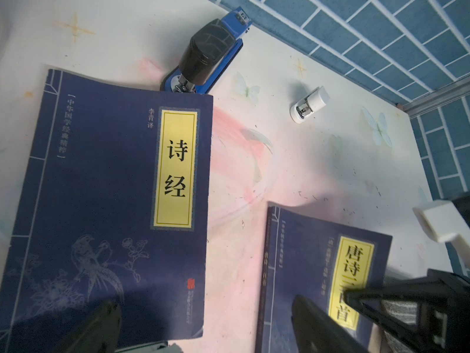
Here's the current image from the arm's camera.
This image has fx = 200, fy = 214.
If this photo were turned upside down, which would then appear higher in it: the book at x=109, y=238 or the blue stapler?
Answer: the book
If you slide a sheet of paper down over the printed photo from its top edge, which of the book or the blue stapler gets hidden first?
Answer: the blue stapler
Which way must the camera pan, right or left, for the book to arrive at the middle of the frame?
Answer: left
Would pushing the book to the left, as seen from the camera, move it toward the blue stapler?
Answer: no
